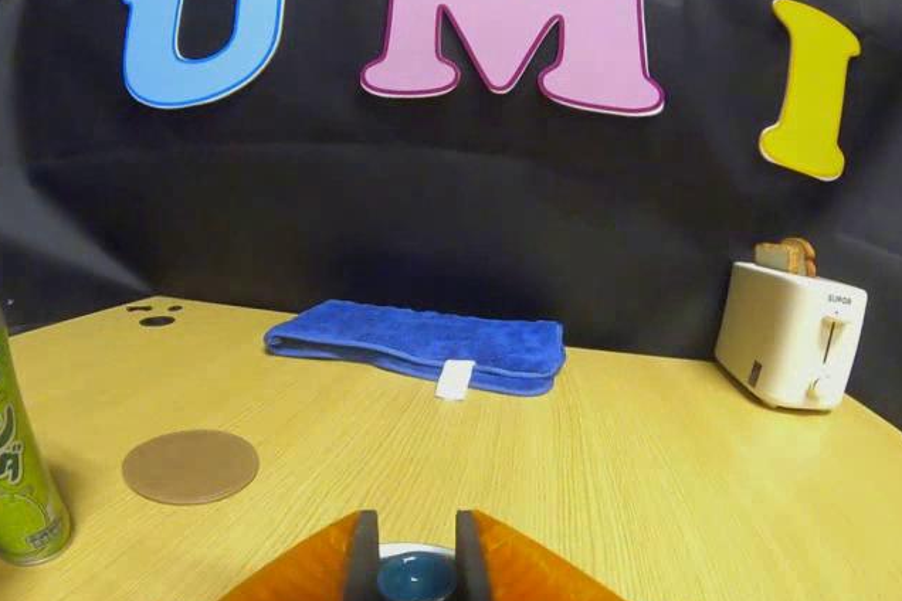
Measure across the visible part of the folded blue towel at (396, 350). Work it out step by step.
True size: about 35.8 cm
Edge pixels: (264, 337), (562, 367)
Size in the image = sqrt((562 - 264)^2 + (367 - 337)^2) = 300 px
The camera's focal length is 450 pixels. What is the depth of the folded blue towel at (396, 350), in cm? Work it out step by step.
Distance from the camera = focal length * true size / size in the image = 450 * 35.8 / 300 = 53.7 cm
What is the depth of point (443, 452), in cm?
33.4
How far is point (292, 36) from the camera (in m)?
0.467
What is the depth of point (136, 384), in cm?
40.1
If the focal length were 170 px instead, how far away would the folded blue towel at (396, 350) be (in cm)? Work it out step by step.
Distance from the camera = focal length * true size / size in the image = 170 * 35.8 / 300 = 20.3 cm
